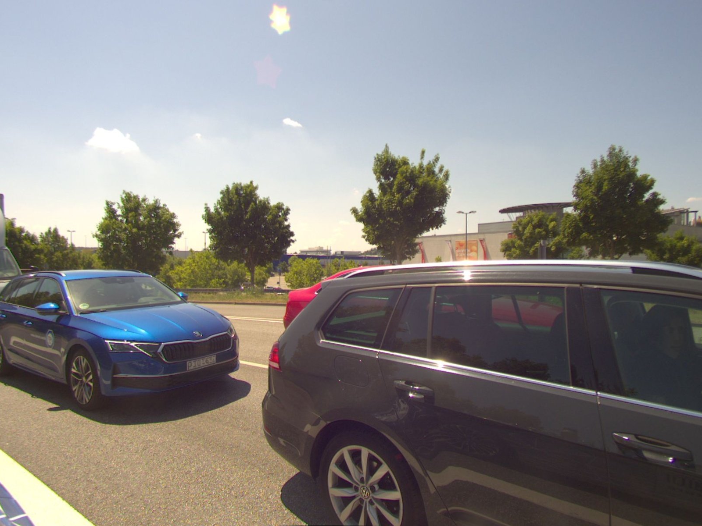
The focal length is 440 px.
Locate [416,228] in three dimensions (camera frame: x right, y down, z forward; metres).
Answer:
(3.47, -1.82, 23.79)

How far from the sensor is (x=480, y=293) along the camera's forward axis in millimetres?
2169

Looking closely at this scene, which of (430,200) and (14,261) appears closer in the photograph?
(14,261)

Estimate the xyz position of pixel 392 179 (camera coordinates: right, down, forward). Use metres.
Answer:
(2.39, -4.73, 25.76)

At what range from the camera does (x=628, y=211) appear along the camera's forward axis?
24.3 metres

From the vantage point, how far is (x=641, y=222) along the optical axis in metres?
24.3

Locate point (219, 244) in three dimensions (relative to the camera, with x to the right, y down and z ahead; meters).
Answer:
(-10.44, -1.41, 34.16)

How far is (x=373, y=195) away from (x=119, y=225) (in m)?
24.3

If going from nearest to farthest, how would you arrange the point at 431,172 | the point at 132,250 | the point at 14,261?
the point at 14,261
the point at 431,172
the point at 132,250

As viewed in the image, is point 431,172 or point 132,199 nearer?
point 431,172

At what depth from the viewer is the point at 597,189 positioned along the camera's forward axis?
81.5 ft

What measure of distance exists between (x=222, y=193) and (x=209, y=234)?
3693mm

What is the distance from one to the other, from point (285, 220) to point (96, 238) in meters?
16.3

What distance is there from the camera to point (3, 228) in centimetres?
979

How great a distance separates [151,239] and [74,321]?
121 ft

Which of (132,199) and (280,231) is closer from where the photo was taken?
(280,231)

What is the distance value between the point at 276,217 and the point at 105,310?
98.1ft

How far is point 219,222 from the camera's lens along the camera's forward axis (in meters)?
32.8

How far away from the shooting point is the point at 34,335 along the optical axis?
494cm

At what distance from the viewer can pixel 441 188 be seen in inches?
946

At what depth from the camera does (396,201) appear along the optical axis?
23.5 meters

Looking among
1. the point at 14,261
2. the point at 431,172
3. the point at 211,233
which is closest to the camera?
the point at 14,261

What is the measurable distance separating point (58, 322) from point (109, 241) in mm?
35387
